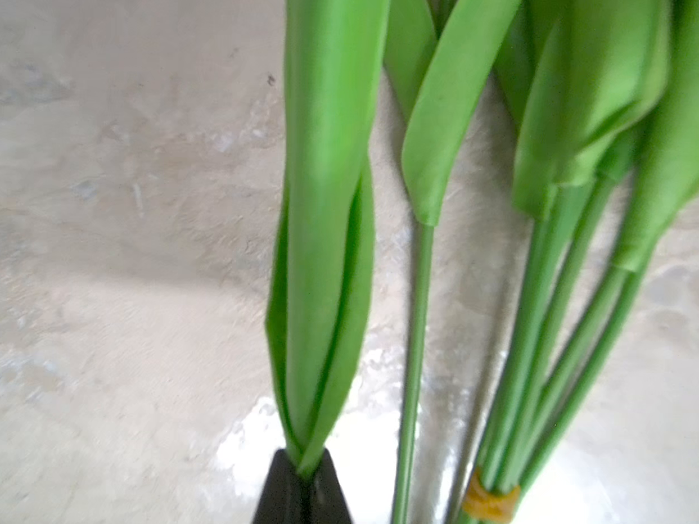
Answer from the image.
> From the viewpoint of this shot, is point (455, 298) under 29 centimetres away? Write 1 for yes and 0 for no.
1
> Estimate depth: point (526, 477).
approximately 15.4 centimetres
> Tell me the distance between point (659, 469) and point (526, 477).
approximately 5.2 centimetres
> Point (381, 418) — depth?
approximately 14.9 centimetres
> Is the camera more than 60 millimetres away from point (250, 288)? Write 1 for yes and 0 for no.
1
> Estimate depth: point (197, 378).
approximately 14.2 centimetres
